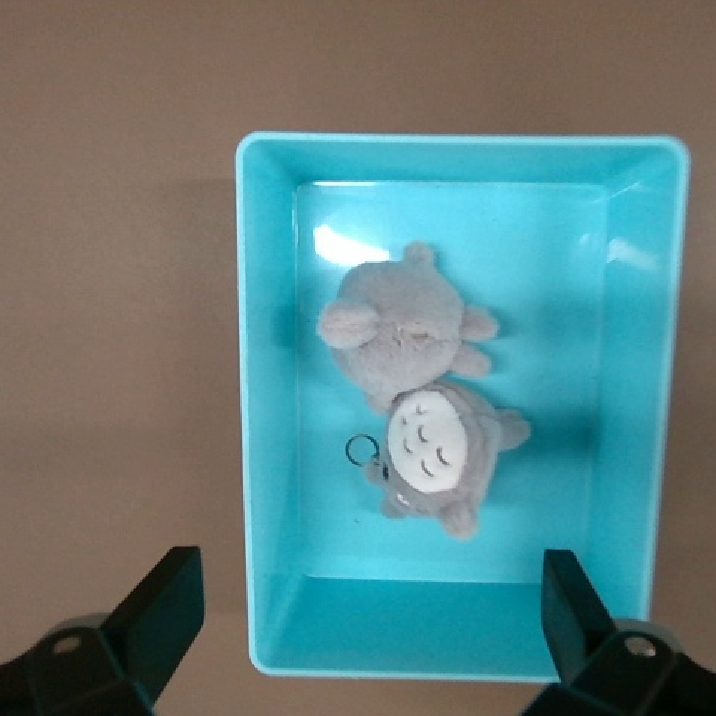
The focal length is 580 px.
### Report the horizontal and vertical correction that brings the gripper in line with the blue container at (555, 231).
Move 0.11 meters right and 0.13 meters up.

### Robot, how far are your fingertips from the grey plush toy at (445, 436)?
About 0.20 meters from the grey plush toy at (445, 436).

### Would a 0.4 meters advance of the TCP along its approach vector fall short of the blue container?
no

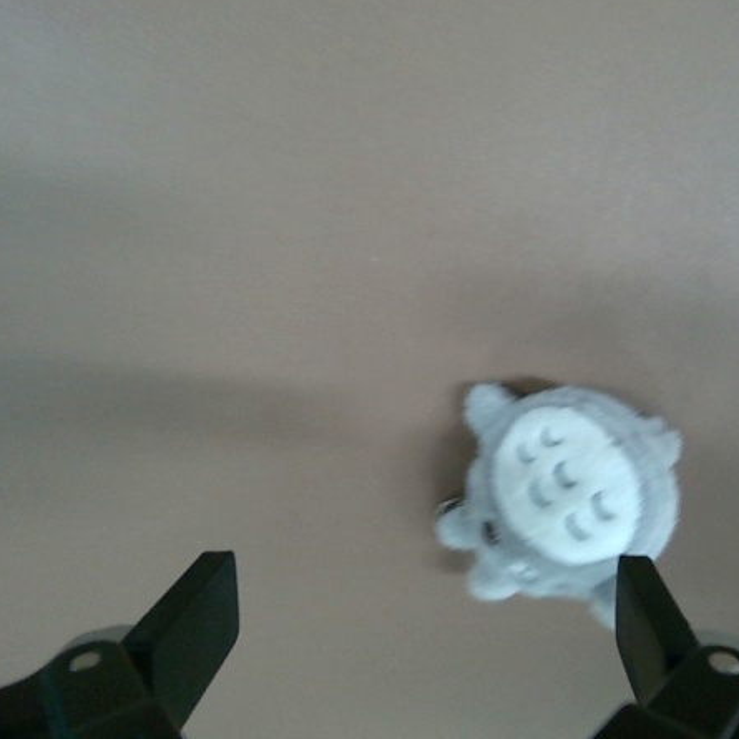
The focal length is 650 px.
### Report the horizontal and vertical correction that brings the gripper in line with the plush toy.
Move 0.05 meters right and 0.00 meters up.

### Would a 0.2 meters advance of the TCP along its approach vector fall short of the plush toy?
no

